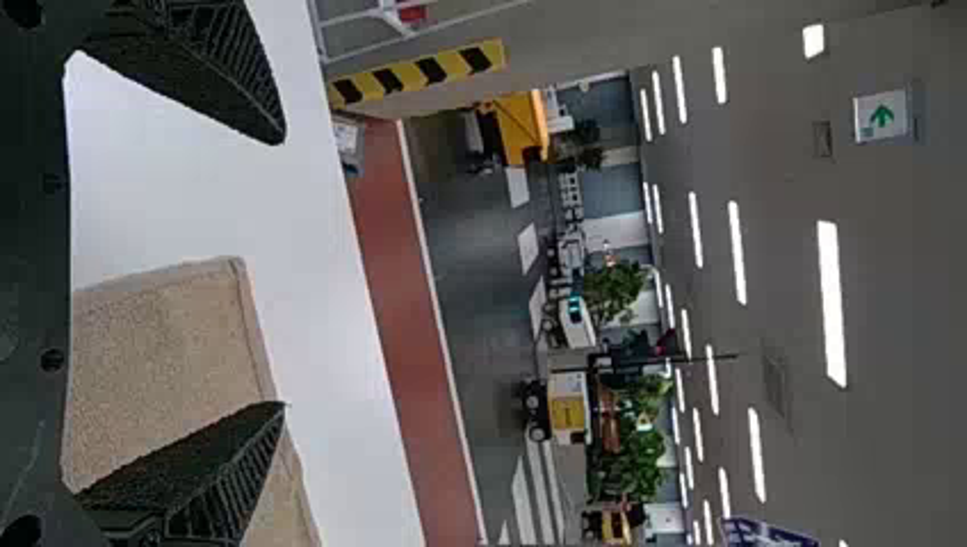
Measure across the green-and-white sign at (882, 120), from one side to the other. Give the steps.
True size ≈ 21.8 cm
Opposite edges: (878, 95), (885, 138)
Size in the image = √((885 − 878)² + (138 − 95)²) = 44 px
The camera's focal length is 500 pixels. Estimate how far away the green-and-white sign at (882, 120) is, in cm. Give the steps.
Depth = focal length × true size ÷ size in the image = 500 × 21.8 ÷ 44 = 247.7 cm
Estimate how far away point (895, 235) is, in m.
2.798
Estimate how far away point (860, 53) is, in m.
2.876
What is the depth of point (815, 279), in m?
3.963
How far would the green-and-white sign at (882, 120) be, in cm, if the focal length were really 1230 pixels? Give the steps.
Depth = focal length × true size ÷ size in the image = 1230 × 21.8 ÷ 44 = 609.4 cm
